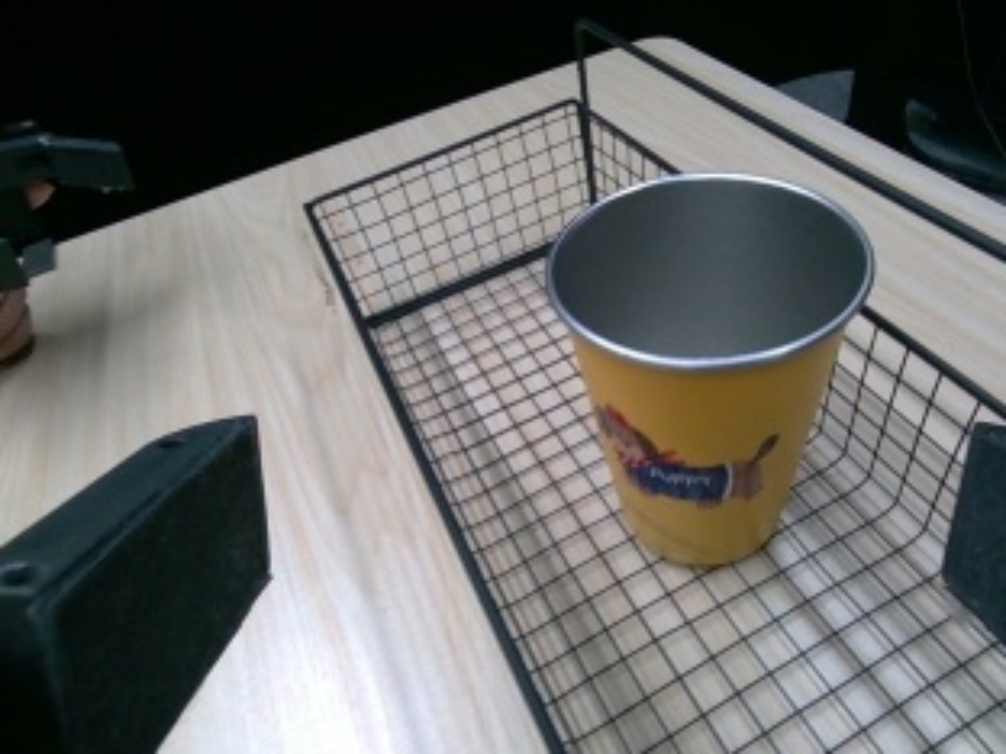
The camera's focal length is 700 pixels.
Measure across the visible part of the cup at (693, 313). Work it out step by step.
True size ≈ 11.2 cm
Edge pixels: (619, 502), (747, 178)
Apparent size = √((747 - 619)² + (502 - 178)²) = 348 px
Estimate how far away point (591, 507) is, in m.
0.276
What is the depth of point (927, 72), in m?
1.520
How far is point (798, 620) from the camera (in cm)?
23.1
